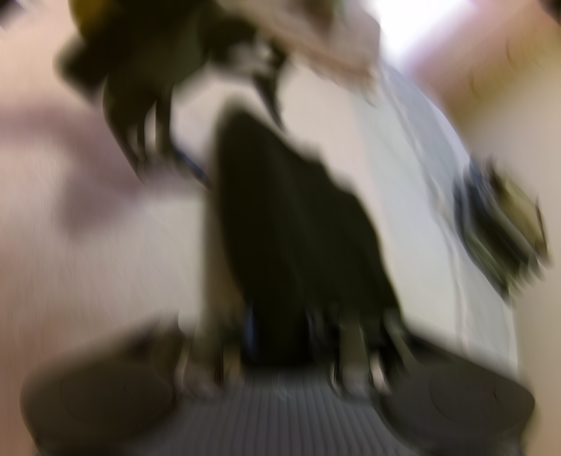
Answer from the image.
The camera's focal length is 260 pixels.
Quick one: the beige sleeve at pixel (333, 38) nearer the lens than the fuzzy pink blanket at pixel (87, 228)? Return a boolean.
false

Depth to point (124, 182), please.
~197 mm

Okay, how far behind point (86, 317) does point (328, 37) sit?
~305 mm

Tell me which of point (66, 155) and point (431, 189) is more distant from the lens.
point (431, 189)

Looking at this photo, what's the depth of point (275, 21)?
~411 mm

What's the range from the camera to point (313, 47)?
~462 mm

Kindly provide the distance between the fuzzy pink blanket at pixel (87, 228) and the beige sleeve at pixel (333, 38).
~605 mm

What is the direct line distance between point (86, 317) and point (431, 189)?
~628 mm

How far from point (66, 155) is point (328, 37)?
~565 mm

